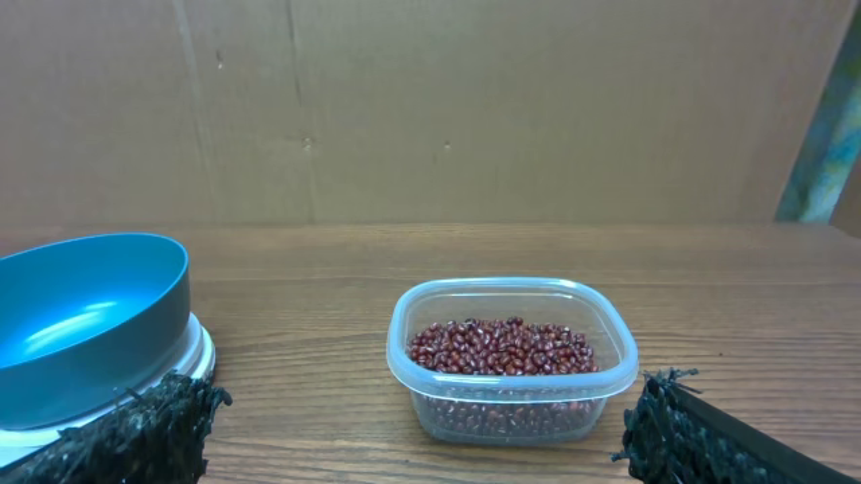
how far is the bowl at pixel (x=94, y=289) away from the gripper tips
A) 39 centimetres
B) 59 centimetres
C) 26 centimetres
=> A
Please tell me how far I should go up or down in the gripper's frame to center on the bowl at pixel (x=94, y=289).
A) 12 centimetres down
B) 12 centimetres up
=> A
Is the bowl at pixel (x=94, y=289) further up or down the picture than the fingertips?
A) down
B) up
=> B
